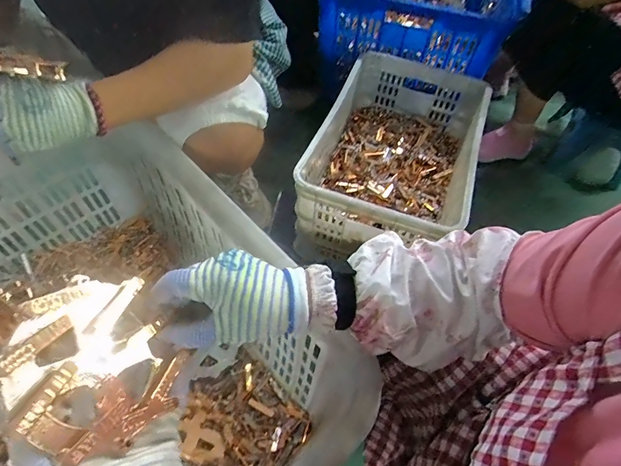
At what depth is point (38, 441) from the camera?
0.265 metres

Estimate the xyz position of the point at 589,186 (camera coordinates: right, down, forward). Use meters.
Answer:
(0.765, -0.129, 1.056)

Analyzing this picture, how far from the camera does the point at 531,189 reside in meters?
1.099

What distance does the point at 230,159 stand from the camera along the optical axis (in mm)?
760

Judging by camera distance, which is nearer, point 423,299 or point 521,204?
point 423,299

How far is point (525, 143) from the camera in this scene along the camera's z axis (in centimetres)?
110.5

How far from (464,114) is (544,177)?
0.290m

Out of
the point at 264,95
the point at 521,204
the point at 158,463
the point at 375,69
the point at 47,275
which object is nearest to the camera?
the point at 158,463

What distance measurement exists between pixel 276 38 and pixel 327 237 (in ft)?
1.439

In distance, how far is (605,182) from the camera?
103.4 centimetres

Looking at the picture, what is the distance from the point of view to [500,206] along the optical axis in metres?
1.163

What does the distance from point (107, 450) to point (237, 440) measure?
1.590ft

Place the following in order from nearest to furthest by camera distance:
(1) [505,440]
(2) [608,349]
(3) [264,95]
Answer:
(2) [608,349], (1) [505,440], (3) [264,95]

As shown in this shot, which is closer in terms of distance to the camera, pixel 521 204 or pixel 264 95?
pixel 264 95

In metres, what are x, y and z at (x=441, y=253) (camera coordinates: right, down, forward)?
(0.133, 0.021, 0.389)

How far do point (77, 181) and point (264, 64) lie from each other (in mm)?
494

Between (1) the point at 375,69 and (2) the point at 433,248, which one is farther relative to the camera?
(1) the point at 375,69

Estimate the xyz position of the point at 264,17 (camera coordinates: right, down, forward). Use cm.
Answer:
(-9.6, -44.5, 79.5)

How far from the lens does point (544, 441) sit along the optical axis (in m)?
0.226

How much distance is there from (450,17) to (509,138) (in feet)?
1.311

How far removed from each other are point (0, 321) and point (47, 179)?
30.2 cm

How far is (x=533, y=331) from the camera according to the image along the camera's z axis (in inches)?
12.69

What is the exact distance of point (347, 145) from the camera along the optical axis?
1.012m
